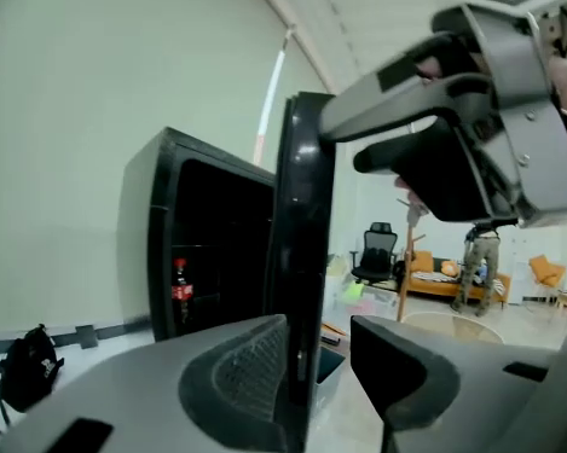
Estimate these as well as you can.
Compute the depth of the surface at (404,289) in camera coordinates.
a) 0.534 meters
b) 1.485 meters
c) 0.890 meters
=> c)
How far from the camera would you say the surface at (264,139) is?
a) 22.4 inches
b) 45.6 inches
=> b)
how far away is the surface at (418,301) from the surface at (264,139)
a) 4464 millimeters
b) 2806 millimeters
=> b)
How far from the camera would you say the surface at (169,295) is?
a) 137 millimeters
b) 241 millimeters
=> b)
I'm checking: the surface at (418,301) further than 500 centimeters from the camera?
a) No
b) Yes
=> a)
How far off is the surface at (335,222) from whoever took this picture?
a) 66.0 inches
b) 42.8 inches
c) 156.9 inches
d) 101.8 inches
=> d)
